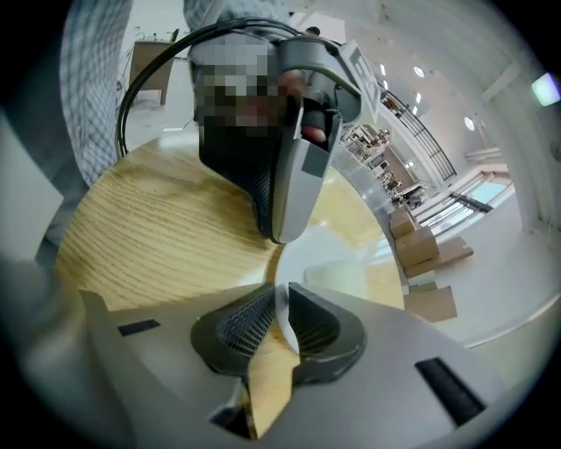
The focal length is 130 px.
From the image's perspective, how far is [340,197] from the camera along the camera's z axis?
0.922 feet

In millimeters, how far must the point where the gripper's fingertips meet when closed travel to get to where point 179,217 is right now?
94

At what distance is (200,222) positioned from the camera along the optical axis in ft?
0.325

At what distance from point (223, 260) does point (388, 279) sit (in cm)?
35.1

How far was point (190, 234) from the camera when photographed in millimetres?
91

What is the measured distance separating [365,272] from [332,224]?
4.24 inches

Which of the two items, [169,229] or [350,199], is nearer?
[169,229]

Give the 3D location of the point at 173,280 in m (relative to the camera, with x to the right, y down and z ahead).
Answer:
(-0.072, 0.040, 0.070)

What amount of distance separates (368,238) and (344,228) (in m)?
0.097

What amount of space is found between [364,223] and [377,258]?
0.090 meters

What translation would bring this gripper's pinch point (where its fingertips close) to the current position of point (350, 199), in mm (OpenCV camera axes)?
(179, -105, 206)

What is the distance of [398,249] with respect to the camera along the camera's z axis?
1809 millimetres

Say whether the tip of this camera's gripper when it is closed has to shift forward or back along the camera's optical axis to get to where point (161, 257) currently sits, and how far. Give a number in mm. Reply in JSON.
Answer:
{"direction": "back", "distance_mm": 35}

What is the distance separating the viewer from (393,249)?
179.9 centimetres

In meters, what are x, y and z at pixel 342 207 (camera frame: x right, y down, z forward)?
(0.126, -0.027, 0.263)

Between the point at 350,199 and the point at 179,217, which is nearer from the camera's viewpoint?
the point at 179,217

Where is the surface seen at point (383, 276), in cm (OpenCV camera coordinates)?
(22.4, 12.5, 23.8)

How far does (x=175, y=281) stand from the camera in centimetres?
7.0

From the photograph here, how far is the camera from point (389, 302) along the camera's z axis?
0.707 ft

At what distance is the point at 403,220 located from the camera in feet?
6.734

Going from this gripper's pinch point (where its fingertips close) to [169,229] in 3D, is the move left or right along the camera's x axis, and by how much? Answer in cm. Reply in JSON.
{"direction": "left", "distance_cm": 7.7}

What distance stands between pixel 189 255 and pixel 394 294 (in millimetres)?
401

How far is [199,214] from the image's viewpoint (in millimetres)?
101

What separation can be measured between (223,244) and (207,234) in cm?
1.5
